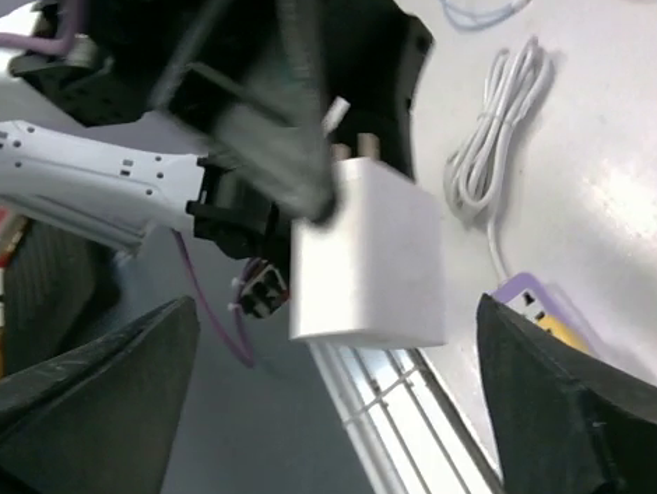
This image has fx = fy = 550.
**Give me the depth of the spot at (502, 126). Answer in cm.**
47.7 cm

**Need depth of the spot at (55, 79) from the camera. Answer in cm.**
31.9 cm

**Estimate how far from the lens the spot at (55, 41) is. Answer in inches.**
12.6 in

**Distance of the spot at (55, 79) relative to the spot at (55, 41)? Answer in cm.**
2.2 cm

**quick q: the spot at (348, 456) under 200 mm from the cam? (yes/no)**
No

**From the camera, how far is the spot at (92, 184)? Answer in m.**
0.490 m

